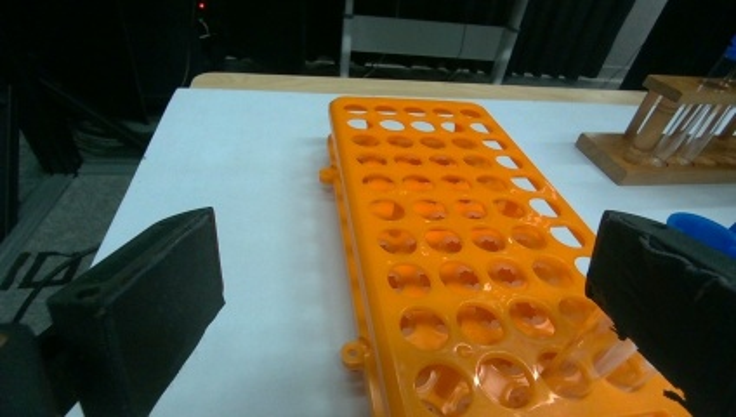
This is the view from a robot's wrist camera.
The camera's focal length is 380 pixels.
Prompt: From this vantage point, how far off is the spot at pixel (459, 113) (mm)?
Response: Somewhere near 289 mm.

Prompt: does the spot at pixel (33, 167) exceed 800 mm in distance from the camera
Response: yes

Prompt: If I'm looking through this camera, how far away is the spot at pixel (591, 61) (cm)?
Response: Somewhere near 240.6 cm.

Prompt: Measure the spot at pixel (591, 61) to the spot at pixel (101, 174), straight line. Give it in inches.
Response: Looks like 107.1 in.

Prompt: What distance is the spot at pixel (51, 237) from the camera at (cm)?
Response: Depth: 100.6 cm.

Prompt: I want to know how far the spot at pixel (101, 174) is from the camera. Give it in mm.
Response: Approximately 1216 mm.

